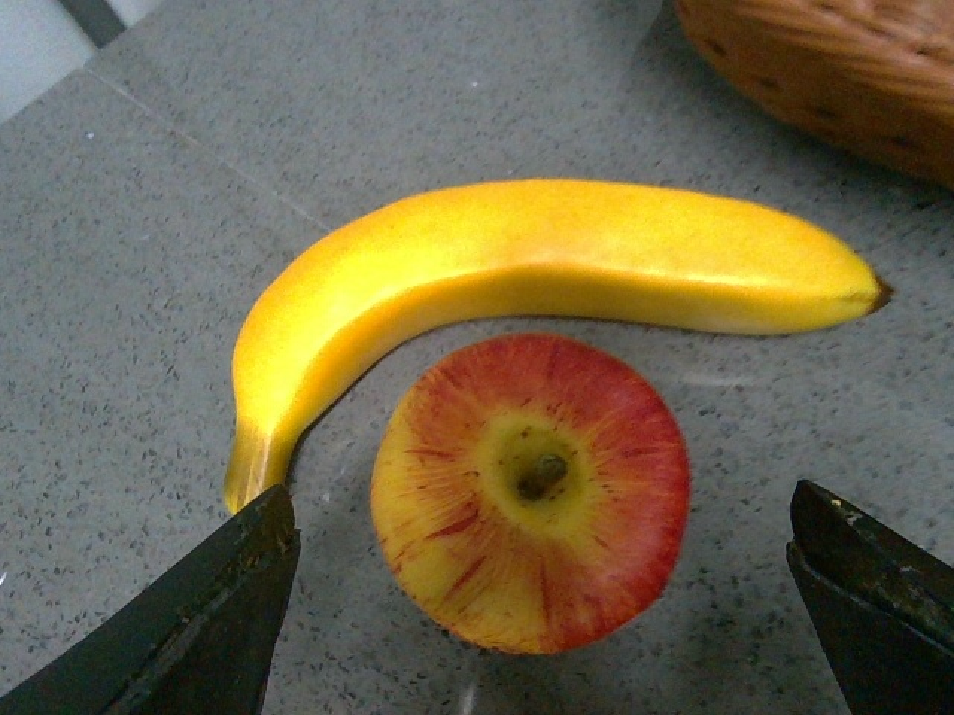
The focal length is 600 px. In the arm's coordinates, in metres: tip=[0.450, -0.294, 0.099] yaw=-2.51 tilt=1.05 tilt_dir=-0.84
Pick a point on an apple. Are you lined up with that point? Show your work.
Apple: at (529, 492)
Spot straight below the gripper: (533, 511)
Error right in the picture ≈ -0.001 m
Error up in the picture ≈ 0.004 m
Picture right, in the arm's axes = (cos(yaw), sin(yaw)) = (cos(-2.51), sin(-2.51)) = (-0.807, -0.590)
Picture up, in the arm's axes = (-sin(yaw), cos(yaw)) = (0.590, -0.807)
Move = error right × picture right + error up × picture up = -0.001 × (-0.807, -0.590) + 0.004 × (0.590, -0.807) = (0.003, -0.003) m
Target = tip + move = (0.450, -0.294) + (0.003, -0.003) = (0.453, -0.297) m
Distance to move = √(0.003² + (-0.003)²) = 0.004 m
Lined up (within 0.02 m)? 0.004 < 0.02, so yes
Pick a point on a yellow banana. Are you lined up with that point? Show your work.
Yellow banana: at (523, 276)
Spot straight below the gripper: (533, 511)
Error right in the picture ≈ -0.001 m
Error up in the picture ≈ 0.074 m
Picture right, in the arm's axes = (cos(yaw), sin(yaw)) = (cos(-2.51), sin(-2.51)) = (-0.807, -0.590)
Picture up, in the arm's axes = (-sin(yaw), cos(yaw)) = (0.590, -0.807)
Move = error right × picture right + error up × picture up = -0.001 × (-0.807, -0.590) + 0.074 × (0.590, -0.807) = (0.044, -0.059) m
Target = tip + move = (0.450, -0.294) + (0.044, -0.059) = (0.494, -0.353) m
Distance to move = √(0.044² + (-0.059)²) = 0.074 m
Lined up (within 0.02 m)? 0.074 ≥ 0.02, so no
